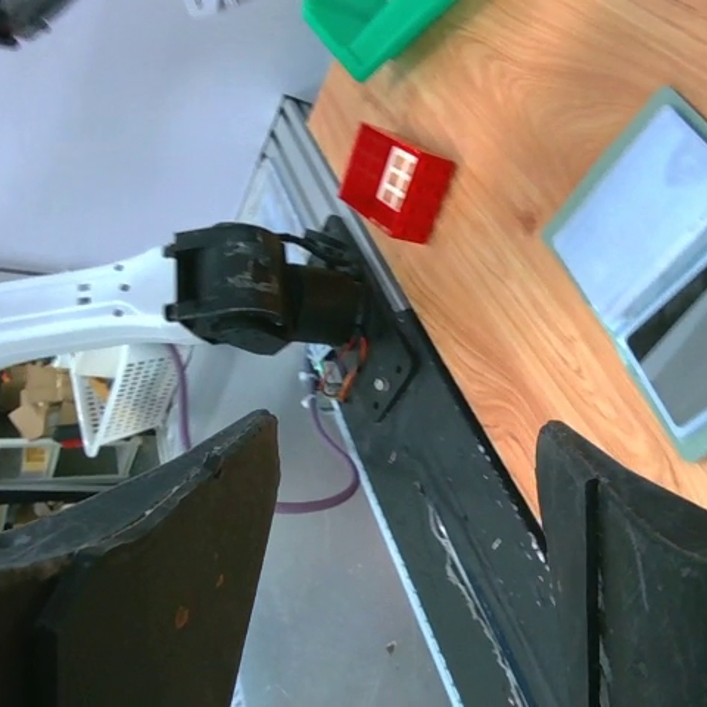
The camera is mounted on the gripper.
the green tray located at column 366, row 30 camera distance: 479 mm
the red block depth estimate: 457 mm
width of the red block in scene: 62 mm
